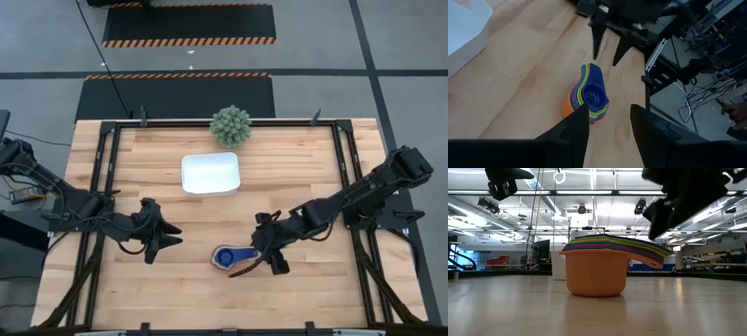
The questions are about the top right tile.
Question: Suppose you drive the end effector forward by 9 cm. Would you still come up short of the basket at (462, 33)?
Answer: yes

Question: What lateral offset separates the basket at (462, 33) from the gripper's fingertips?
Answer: left: 0.264 m

